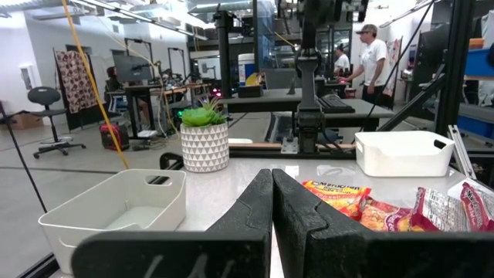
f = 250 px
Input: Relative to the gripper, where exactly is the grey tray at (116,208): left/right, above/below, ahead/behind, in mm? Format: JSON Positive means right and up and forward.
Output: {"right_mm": -259, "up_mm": -220, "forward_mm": 294}
